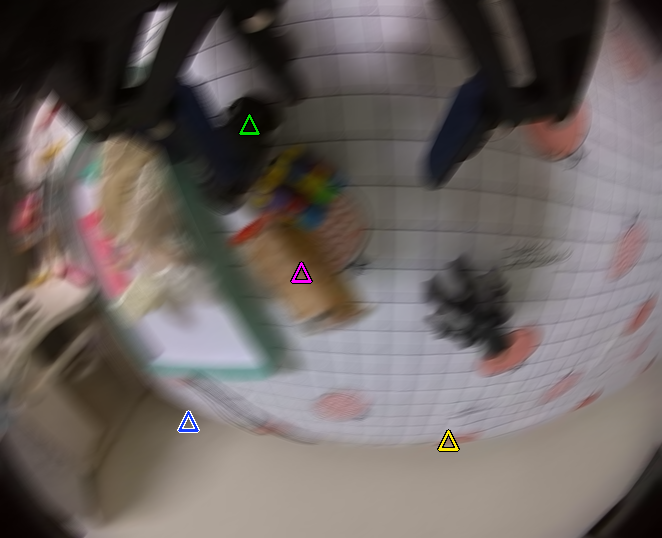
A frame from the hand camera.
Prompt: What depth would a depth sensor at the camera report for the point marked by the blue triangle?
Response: About 363 mm from the camera.

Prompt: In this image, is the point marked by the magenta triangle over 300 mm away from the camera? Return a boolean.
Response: false

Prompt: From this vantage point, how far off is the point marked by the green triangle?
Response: 125 mm.

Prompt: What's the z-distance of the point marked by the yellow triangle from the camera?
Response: 277 mm from the camera.

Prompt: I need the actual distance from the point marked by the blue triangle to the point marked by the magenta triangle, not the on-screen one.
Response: Somewhere around 464 mm.

